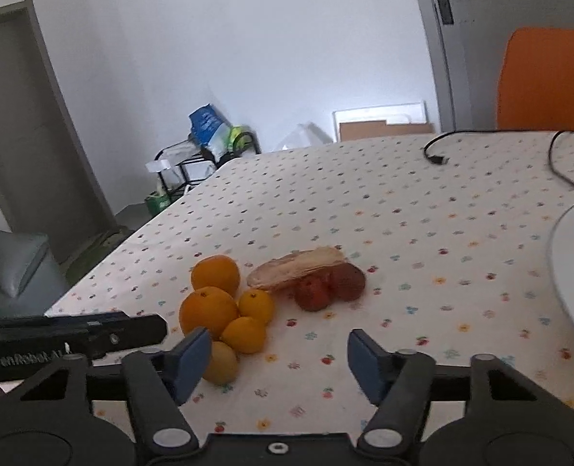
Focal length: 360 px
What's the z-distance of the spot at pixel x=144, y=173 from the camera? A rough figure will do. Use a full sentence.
The estimated depth of the spot at pixel x=144, y=173 from the camera is 2.5 meters.
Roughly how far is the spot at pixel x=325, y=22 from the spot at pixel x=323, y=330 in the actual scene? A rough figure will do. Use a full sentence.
From the spot at pixel x=325, y=22 to the spot at pixel x=323, y=330 it is 1.7 meters.
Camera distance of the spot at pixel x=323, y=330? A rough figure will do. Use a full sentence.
The distance between the lens and the spot at pixel x=323, y=330 is 0.2 meters.
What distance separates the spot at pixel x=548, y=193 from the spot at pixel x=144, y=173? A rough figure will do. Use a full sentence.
The distance of the spot at pixel x=548, y=193 from the spot at pixel x=144, y=173 is about 2.6 meters.
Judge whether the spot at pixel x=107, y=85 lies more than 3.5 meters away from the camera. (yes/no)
No.
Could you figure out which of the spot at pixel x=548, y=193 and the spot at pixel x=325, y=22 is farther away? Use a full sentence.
In this photo, of the spot at pixel x=548, y=193 and the spot at pixel x=325, y=22, the more distant one is the spot at pixel x=325, y=22.
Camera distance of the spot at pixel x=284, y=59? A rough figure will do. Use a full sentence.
The distance between the lens and the spot at pixel x=284, y=59 is 1.7 meters.
